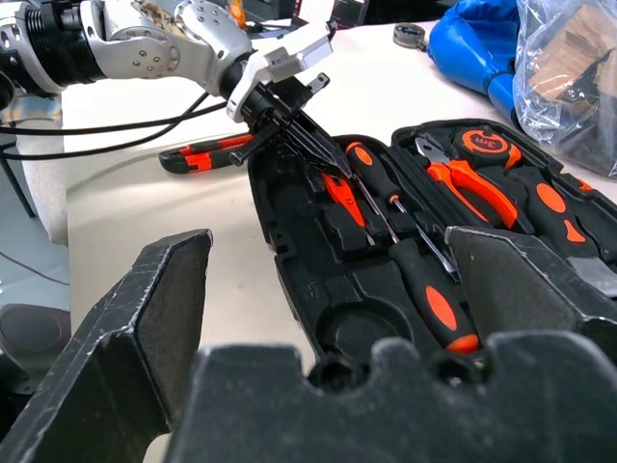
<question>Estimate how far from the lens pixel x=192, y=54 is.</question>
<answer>294 mm</answer>
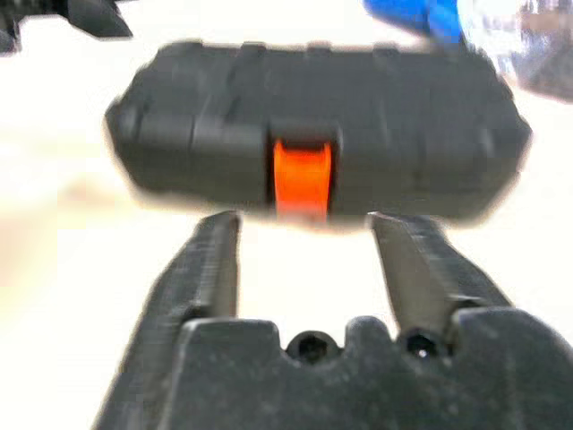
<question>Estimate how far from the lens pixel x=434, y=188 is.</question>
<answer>178 mm</answer>
